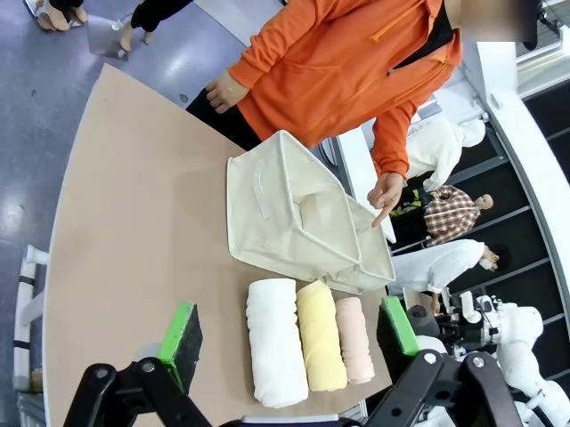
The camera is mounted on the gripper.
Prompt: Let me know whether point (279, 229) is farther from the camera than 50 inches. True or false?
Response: False

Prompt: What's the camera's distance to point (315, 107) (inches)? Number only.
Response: 27.0

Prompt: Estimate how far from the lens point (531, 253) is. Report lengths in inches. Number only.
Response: 139.6

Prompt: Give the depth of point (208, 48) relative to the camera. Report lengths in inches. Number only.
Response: 95.1

